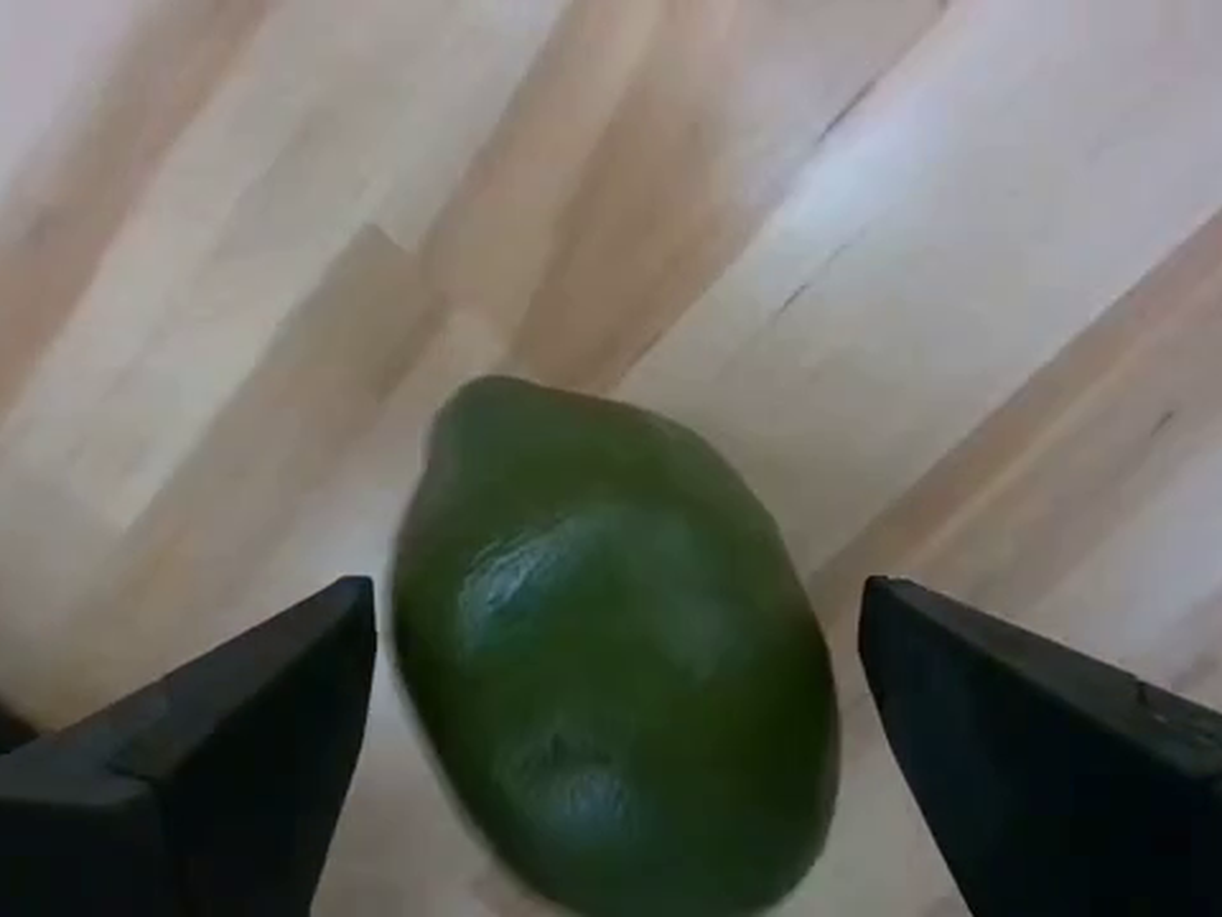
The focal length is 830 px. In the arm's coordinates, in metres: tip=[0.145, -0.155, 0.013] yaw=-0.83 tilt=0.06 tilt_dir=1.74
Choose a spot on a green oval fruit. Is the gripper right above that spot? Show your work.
Green oval fruit: pixel (612, 648)
Spot straight below the gripper: (623, 610)
Offset right in the picture ≈ -0.002 m
Offset up in the picture ≈ 0.006 m, ignoring height (the point only appears below the landing spot because of the viewpoint)
Picture right, in the arm's axes = (cos(yaw), sin(yaw)) = (cos(-0.83), sin(-0.83)) = (0.675, -0.738)
Picture up, in the arm's axes = (-sin(yaw), cos(yaw)) = (0.738, 0.675)
Move = offset right × picture right + offset up × picture up = -0.002 × (0.675, -0.738) + 0.006 × (0.738, 0.675) = (0.003, 0.006) m
Target = tip + move = (0.145, -0.155) + (0.003, 0.006) = (0.148, -0.149) m
Distance to move = √(0.003² + 0.006²) = 0.007 m
Lined up (within 0.02 m)? 0.007 < 0.02, so yes
